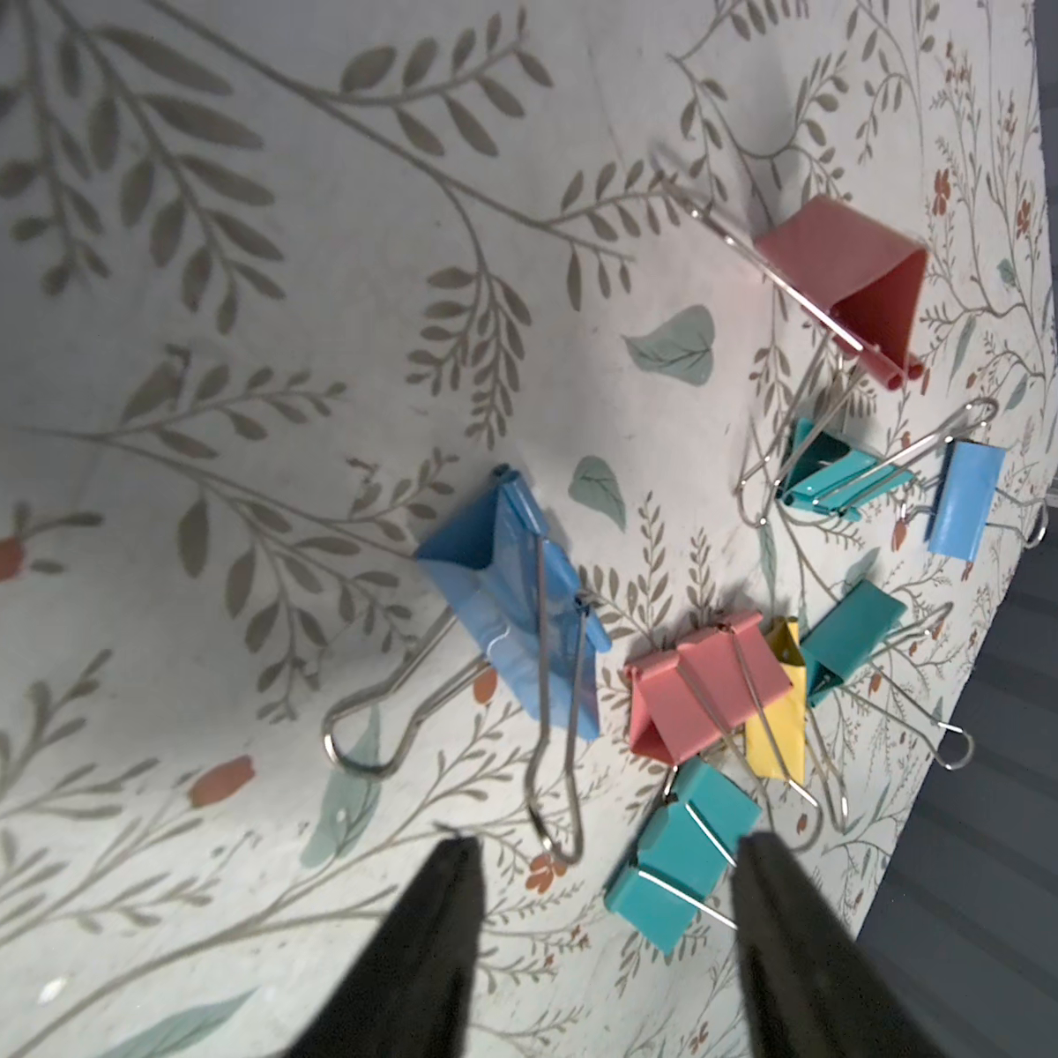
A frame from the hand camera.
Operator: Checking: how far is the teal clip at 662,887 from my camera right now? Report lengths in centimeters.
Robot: 18.0 cm.
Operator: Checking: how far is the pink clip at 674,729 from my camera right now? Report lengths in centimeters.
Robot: 15.6 cm.
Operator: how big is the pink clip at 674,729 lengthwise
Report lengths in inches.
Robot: 1.9 in.
